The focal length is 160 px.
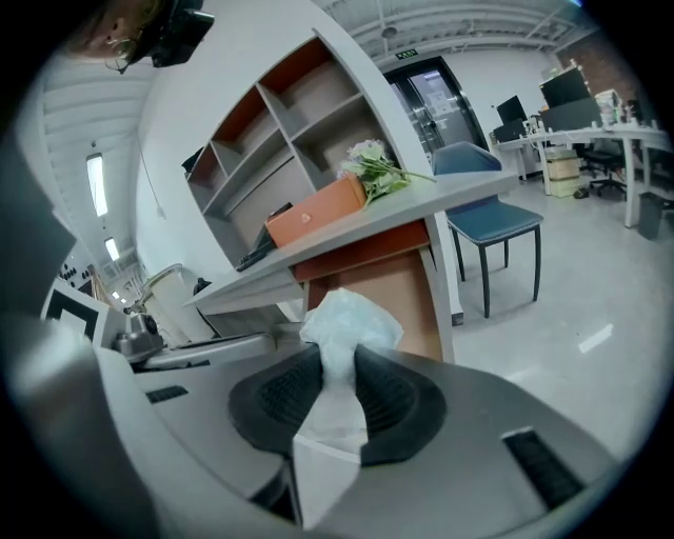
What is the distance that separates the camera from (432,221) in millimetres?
156

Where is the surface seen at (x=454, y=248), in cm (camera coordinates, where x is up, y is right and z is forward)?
(13.0, 92.4, 109.6)

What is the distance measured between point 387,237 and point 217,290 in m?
0.34

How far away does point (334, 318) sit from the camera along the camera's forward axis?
0.11 m

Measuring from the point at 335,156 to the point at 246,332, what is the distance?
3.002ft

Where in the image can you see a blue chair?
[483,210]

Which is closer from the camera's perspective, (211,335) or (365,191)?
(365,191)

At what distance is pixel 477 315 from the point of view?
682mm

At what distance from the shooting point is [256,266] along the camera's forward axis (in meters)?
0.27

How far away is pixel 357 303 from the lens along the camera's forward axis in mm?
111

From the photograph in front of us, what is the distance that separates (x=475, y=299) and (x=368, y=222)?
1031mm

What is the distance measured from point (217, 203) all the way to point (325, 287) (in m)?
0.78

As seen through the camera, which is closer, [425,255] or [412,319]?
[425,255]

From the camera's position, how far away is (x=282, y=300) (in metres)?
0.30

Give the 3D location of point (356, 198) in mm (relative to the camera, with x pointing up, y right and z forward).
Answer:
(132, 35, 296)

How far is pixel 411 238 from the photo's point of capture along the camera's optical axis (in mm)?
177

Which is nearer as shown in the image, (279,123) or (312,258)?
(312,258)

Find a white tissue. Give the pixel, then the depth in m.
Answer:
[347, 322], 0.105 m

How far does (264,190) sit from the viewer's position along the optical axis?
2.087ft
